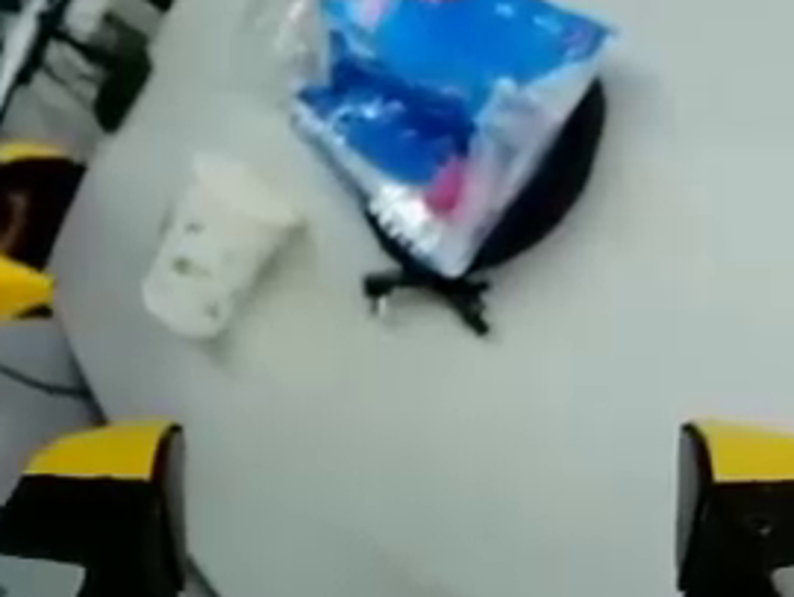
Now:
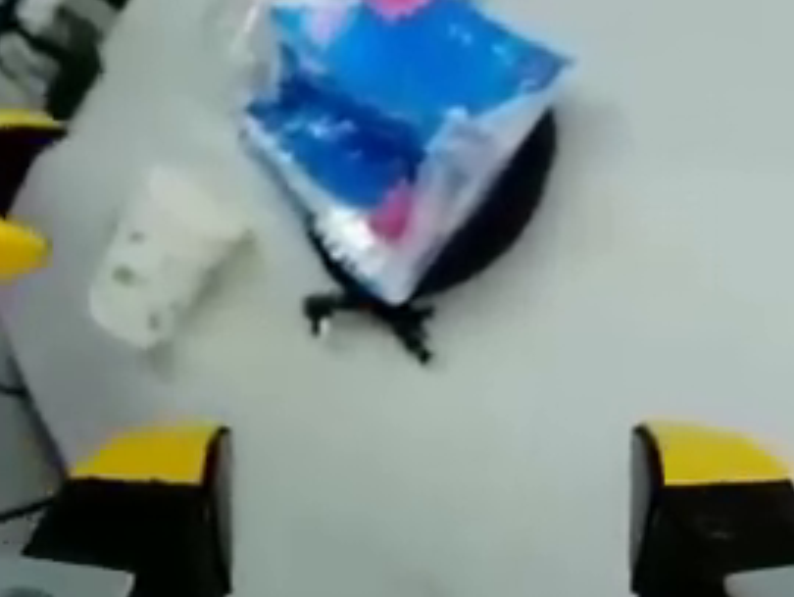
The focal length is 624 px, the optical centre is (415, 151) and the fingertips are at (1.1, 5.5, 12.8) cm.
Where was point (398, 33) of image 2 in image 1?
[442, 14]
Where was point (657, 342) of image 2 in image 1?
[707, 311]
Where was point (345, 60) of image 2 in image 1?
[392, 43]
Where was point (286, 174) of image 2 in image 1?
[339, 157]
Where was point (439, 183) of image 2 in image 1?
[490, 157]
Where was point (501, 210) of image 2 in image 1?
[553, 181]
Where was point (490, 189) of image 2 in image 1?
[541, 160]
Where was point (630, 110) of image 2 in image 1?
[672, 82]
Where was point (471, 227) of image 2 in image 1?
[525, 199]
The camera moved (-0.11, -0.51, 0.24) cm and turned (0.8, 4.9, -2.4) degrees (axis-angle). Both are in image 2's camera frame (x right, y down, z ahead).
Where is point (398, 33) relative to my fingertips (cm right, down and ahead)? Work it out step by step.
Match in image 1: (442, 14)
Lens distortion: too large to triangulate
Estimated depth ≈ 25.5 cm
Right of the camera = (x − centre x) × depth ÷ focal length = (398 − 415) × 25.5 ÷ 624 = -0.7 cm
Down from the camera = (y − centre y) × depth ÷ focal length = (33 − 151) × 25.5 ÷ 624 = -4.8 cm
Offset = (right, down, depth) − fingertips = (-0.7, -4.8, 25.5) − (1.1, 5.5, 12.8) = (-1.8, -10.3, 12.7) cm
Between the fingers? no
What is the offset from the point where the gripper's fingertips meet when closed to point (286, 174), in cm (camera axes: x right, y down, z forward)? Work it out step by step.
Match in image 1: (339, 157)
Lens distortion: too large to triangulate
Estimated depth ≈ 25.6 cm
Right of the camera = (x − centre x) × depth ÷ focal length = (286 − 415) × 25.6 ÷ 624 = -5.3 cm
Down from the camera = (y − centre y) × depth ÷ focal length = (174 − 151) × 25.6 ÷ 624 = 0.9 cm
Offset = (right, down, depth) − fingertips = (-5.3, 0.9, 25.6) − (1.1, 5.5, 12.8) = (-6.4, -4.6, 12.8) cm
Between the fingers? no
